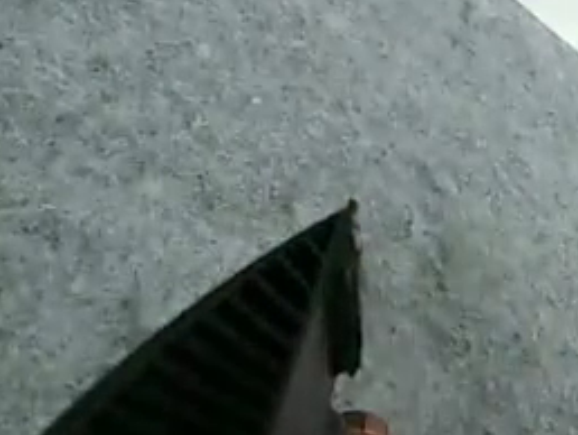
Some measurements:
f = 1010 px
> What distance separates point (x=144, y=250) from point (x=523, y=110) in cm? Round it. Number only.
22
> depth of point (x=128, y=301) relative to point (x=296, y=270), how much more
(in cm) Round it. Number only.
12
> What distance separates point (x=144, y=250) from the camera in cm? Round it. Number only.
25
> depth from camera for point (x=222, y=57)
(in cm) Round it. Number only.
31
> How far into the scene is point (x=440, y=241), counting from the camera in cm? Round it. Number only.
33
